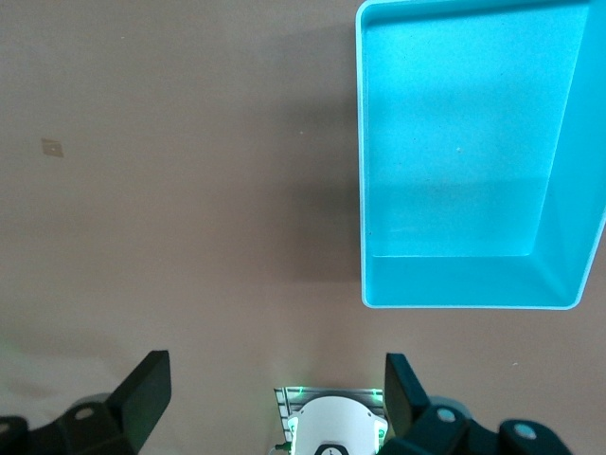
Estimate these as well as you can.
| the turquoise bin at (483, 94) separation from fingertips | 38.6 cm |
